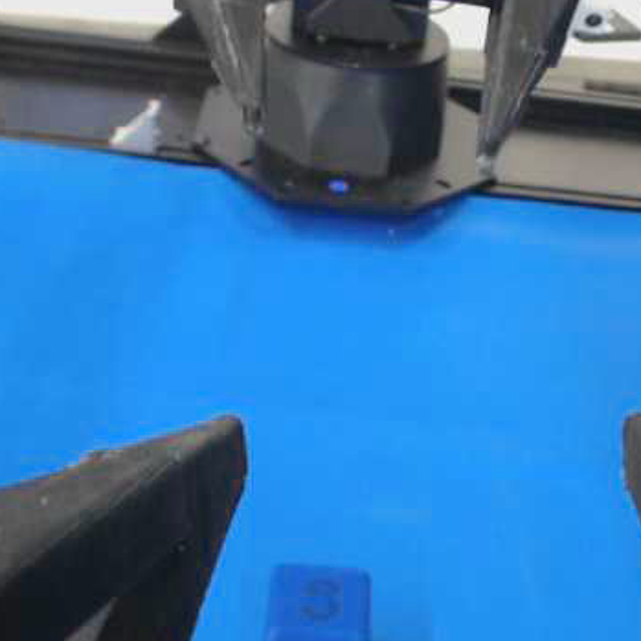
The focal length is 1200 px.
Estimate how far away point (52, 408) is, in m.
0.550
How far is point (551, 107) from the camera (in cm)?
87.4
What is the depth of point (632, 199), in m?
0.782
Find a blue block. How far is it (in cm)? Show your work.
Position in the image: (320, 605)
Endpoints: (266, 635), (367, 640)
Size in pixels = √((367 − 266)² + (640 − 635)²) = 101 px
True size ≈ 3.6 cm
Depth = focal length × true size / size in pixels = 1200 × 3.6 / 101 = 42.8 cm
